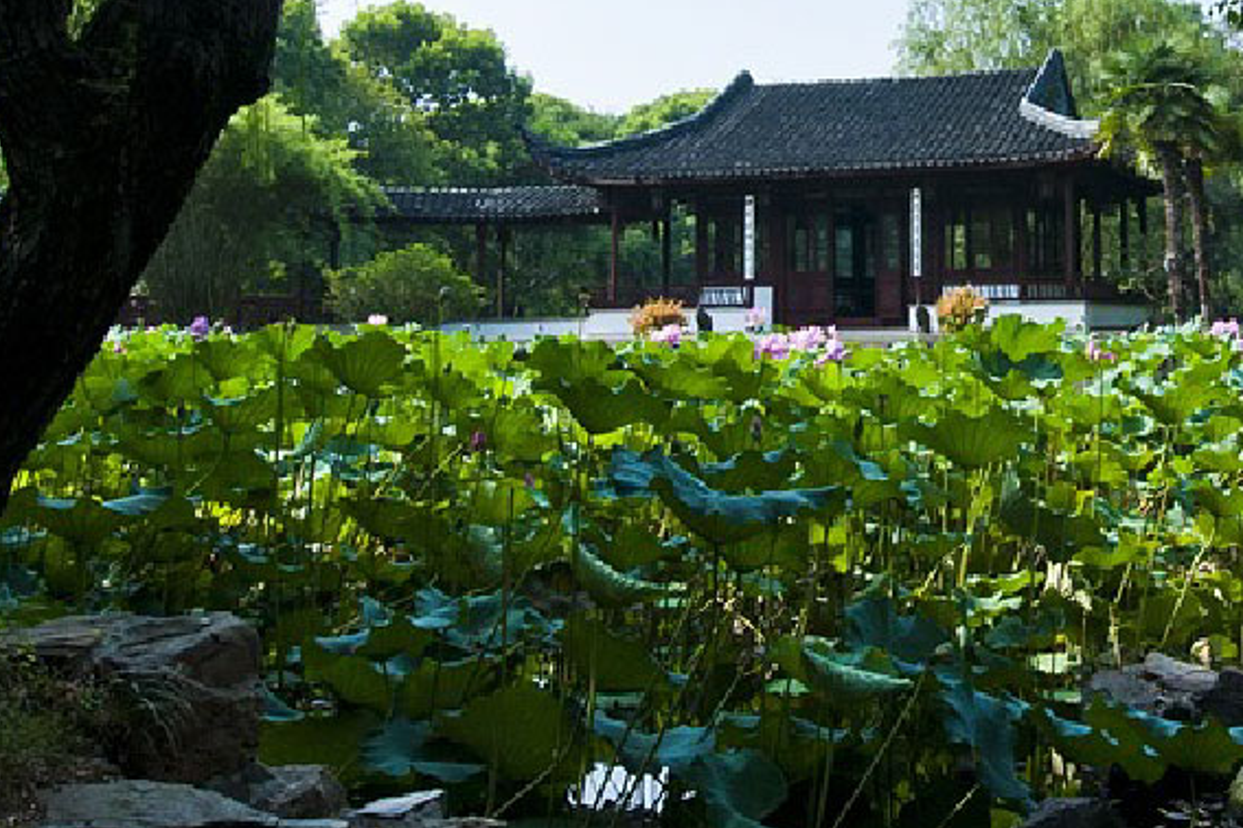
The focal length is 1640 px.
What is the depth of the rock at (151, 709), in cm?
238.7
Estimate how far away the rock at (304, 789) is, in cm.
227.1
